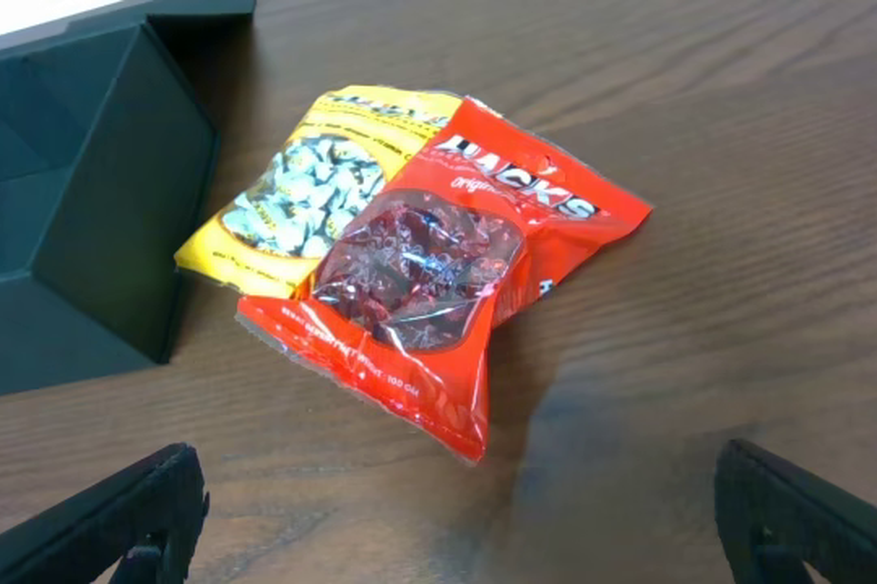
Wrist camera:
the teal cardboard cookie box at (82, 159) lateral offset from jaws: 16.0 centimetres to the left
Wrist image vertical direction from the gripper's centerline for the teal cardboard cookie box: up
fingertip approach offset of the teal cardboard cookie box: 15.6 centimetres
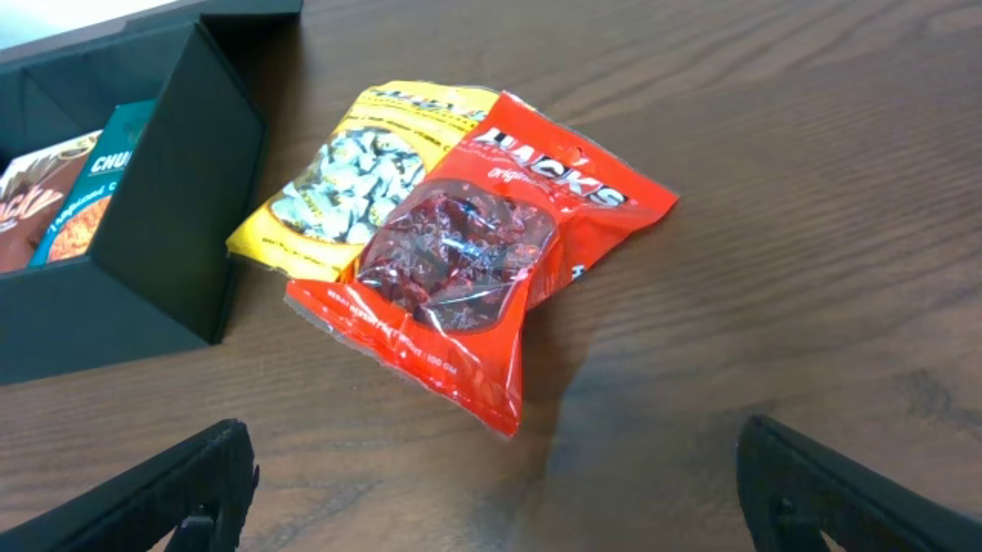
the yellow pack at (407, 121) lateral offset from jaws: 4.7 centimetres to the left
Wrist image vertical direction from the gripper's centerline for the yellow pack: up
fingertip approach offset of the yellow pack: 22.4 centimetres
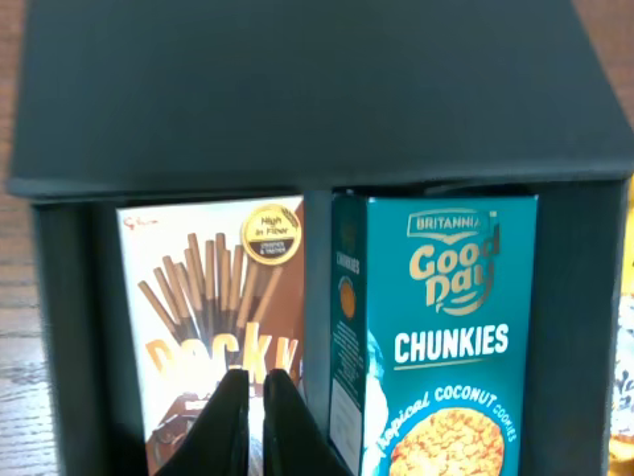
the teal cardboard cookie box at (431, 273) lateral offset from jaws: 7.2 centimetres to the right
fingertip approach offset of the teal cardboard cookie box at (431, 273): 7.8 centimetres
